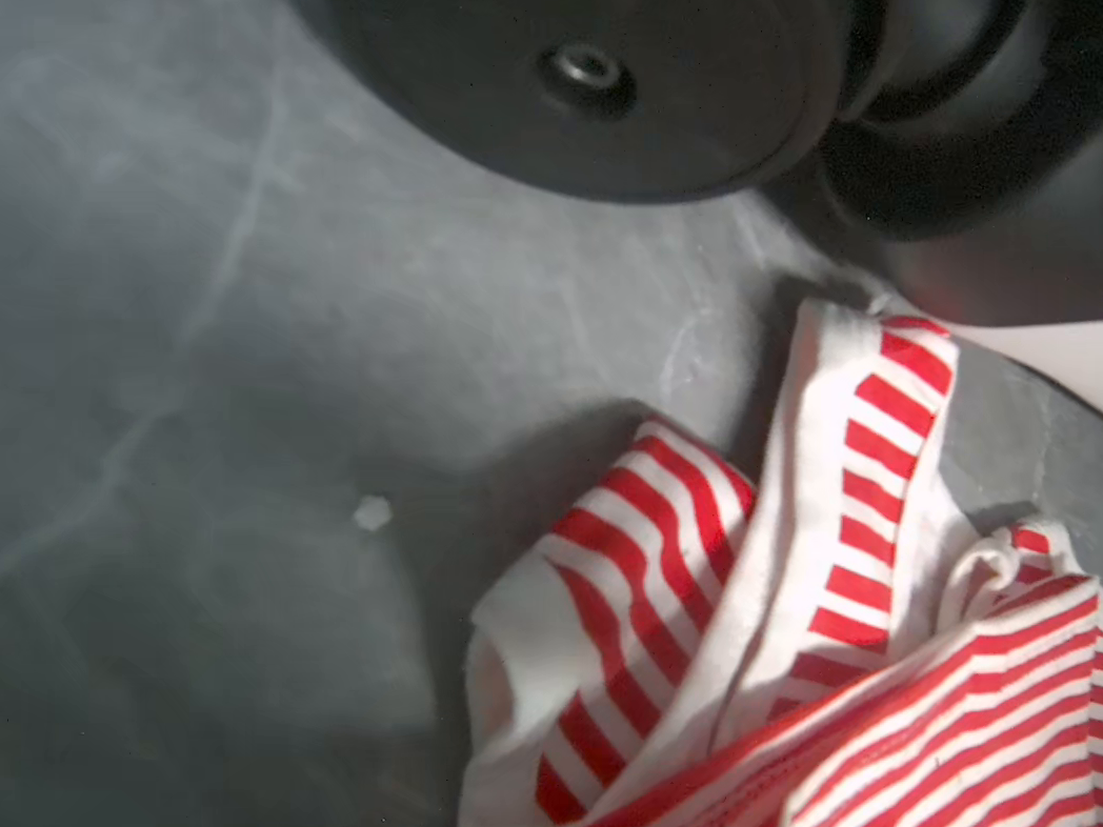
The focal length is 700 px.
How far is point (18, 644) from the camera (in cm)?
7.2
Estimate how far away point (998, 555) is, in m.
0.175
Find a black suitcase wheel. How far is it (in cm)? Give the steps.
Location: (580, 33)
Edges: (327, 25), (851, 25)
Span in pixels = 851 - 327 = 524 px
Real span ~ 6.0 cm
Distance = focal length * real span / span in pixels = 700 * 6.0 / 524 = 8.0 cm
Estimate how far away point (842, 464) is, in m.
0.135
